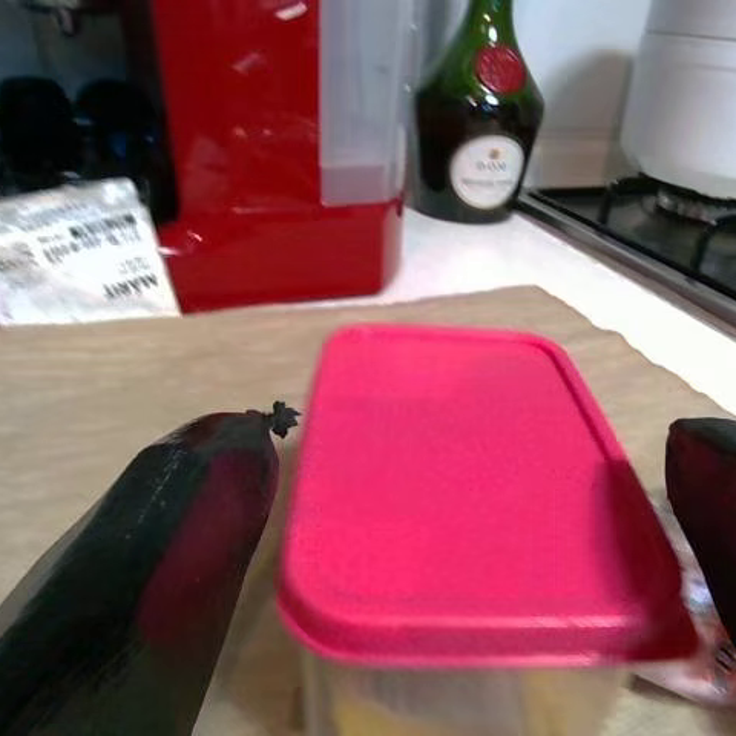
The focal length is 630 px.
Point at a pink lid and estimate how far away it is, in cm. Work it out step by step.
Location: (460, 489)
Edges: (293, 496), (644, 496)
Size in the image = 644 - 293 = 351 px
Real size ≈ 6.1 cm
Depth = focal length · real size / size in the image = 630 · 6.1 / 351 = 10.9 cm
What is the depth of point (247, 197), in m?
0.28
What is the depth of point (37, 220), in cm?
25.2
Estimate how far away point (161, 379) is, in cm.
24.7
